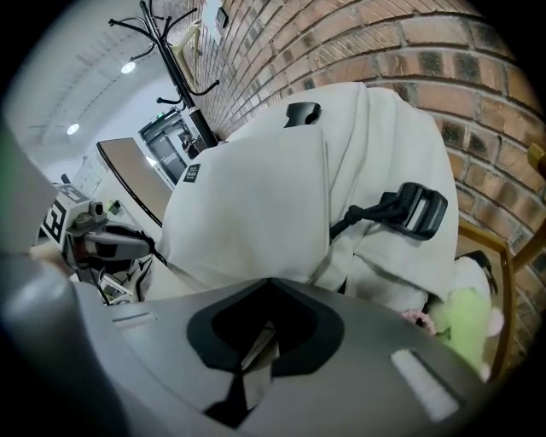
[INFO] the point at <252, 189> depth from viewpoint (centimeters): 10.1
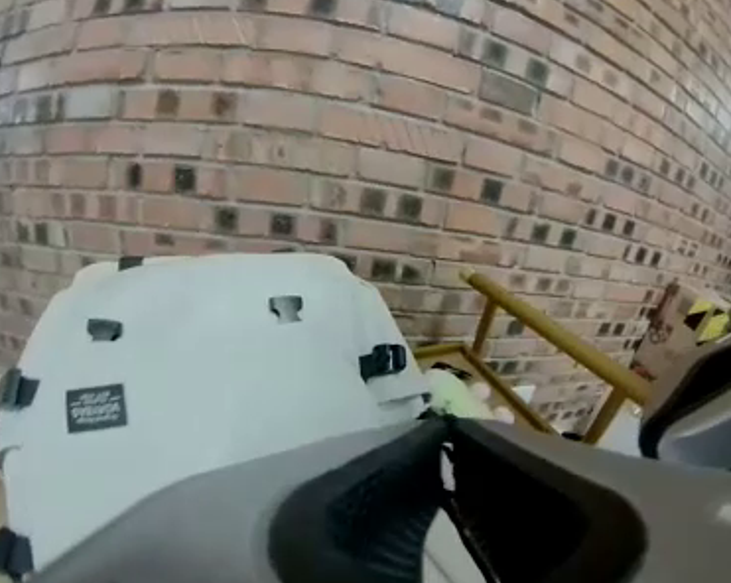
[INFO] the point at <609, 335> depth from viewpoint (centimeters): 66.8
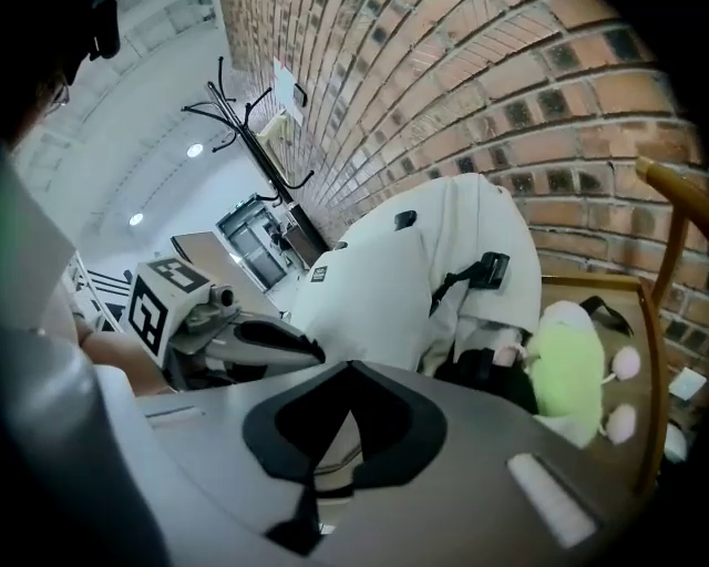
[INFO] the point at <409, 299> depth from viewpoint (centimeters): 15.0
